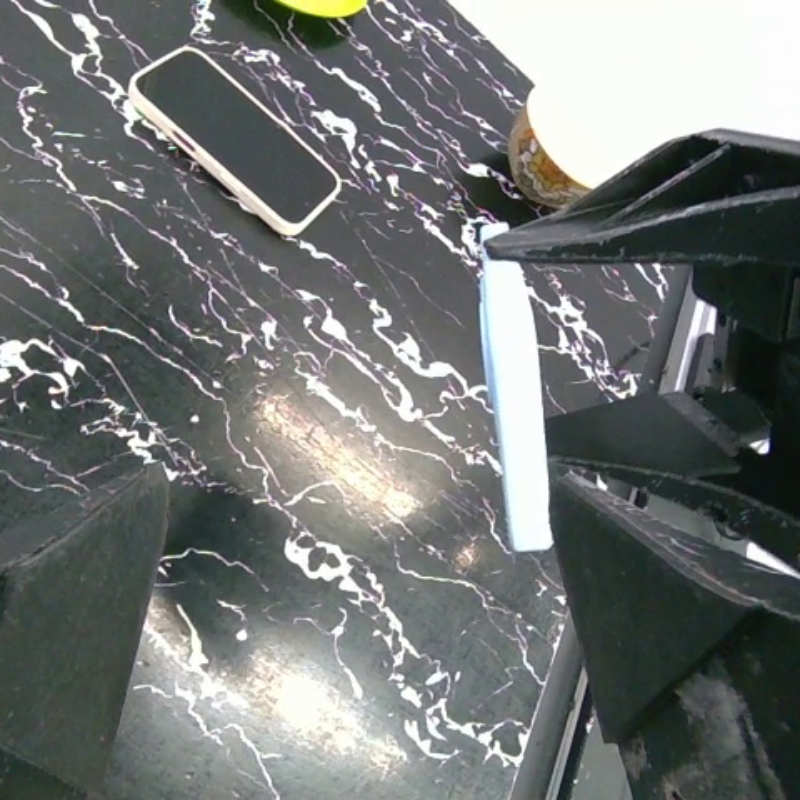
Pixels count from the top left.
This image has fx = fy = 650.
- The phone near x=184, y=92 - right of the hand or not? Reply YES or NO.
- NO.
- Along the gripper's axis, how far is the phone near x=184, y=92 ahead of the jaws?
- 37.8 cm.
